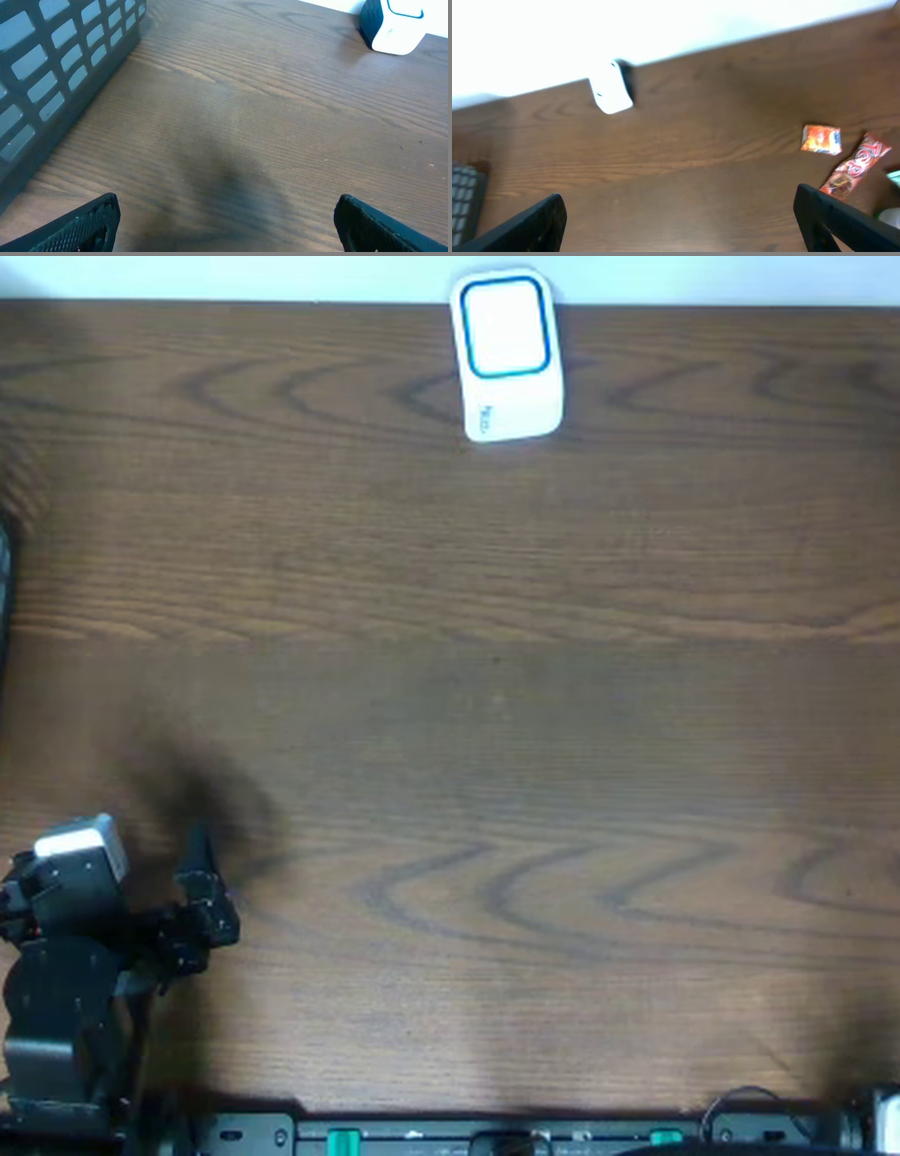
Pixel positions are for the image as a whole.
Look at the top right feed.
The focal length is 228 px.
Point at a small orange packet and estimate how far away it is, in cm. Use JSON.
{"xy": [822, 139], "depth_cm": 49.1}
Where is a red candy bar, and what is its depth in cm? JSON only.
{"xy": [857, 165], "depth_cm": 47.0}
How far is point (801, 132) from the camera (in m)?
0.53
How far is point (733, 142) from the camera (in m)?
0.56
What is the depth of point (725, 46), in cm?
67.6
